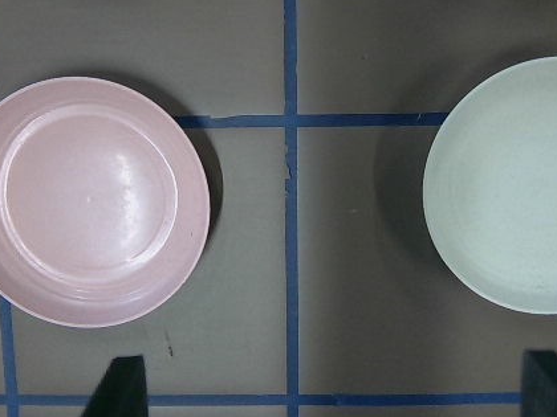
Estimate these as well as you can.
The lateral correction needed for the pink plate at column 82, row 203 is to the left.
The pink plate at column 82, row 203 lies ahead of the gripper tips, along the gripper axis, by 13 inches.
